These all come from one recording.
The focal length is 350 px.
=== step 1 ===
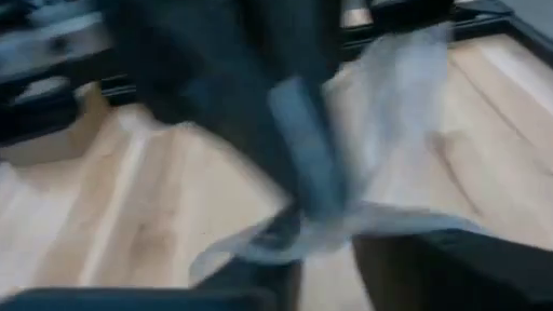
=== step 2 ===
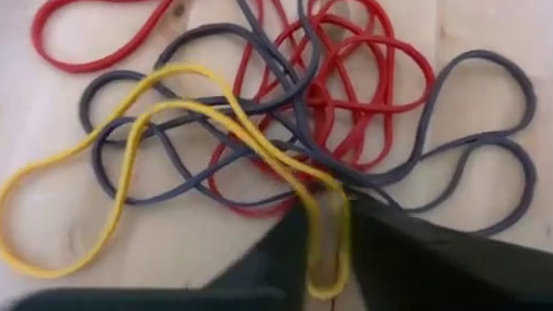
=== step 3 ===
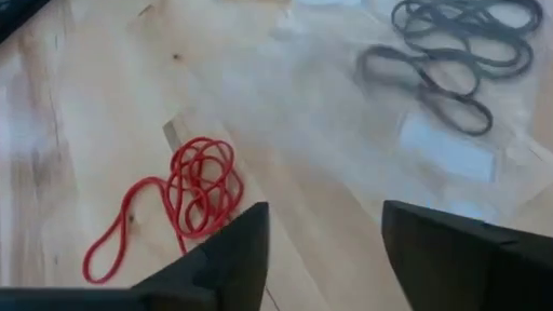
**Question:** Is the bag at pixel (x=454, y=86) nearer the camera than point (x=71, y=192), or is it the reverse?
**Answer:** bag at pixel (x=454, y=86)

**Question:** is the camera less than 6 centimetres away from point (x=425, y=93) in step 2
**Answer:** no

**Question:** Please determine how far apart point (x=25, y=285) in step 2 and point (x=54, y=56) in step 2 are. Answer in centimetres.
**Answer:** 7.4

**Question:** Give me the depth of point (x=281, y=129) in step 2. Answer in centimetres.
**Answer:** 11.1

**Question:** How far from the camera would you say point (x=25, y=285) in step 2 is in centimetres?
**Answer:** 10.5

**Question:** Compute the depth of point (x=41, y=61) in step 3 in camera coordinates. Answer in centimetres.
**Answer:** 41.4

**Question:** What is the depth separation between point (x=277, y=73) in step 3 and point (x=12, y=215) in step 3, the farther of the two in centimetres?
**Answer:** 6.8

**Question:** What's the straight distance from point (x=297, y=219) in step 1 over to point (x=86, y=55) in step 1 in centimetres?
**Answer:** 8.1

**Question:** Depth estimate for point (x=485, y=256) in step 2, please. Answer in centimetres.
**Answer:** 5.9

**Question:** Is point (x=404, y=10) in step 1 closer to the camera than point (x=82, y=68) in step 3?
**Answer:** yes

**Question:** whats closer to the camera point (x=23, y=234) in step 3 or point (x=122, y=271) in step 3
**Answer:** point (x=122, y=271) in step 3

